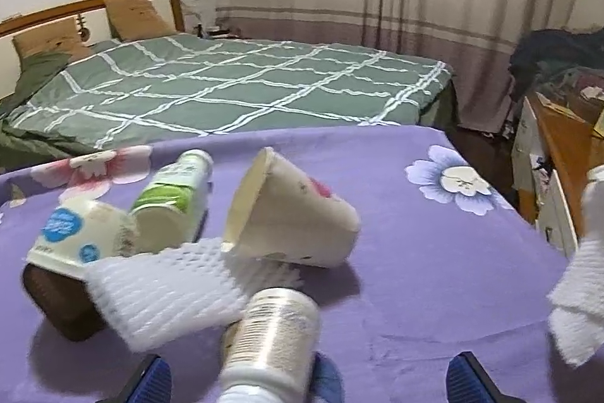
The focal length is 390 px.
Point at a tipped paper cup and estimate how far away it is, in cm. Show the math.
Location: (289, 214)
Edges: (266, 258), (318, 183)
Apparent size = √((318 - 266)² + (258 - 183)²) = 91 px
Real size ≈ 6.4 cm
Distance = focal length · real size / apparent size = 390 · 6.4 / 91 = 27.4 cm
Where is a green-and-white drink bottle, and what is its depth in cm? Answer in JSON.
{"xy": [168, 190], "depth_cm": 30.1}
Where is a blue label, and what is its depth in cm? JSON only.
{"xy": [79, 238], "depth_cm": 21.2}
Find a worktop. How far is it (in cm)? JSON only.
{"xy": [434, 322], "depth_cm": 27.1}
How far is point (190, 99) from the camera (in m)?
1.258
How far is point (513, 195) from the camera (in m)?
1.760
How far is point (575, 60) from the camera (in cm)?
157.5
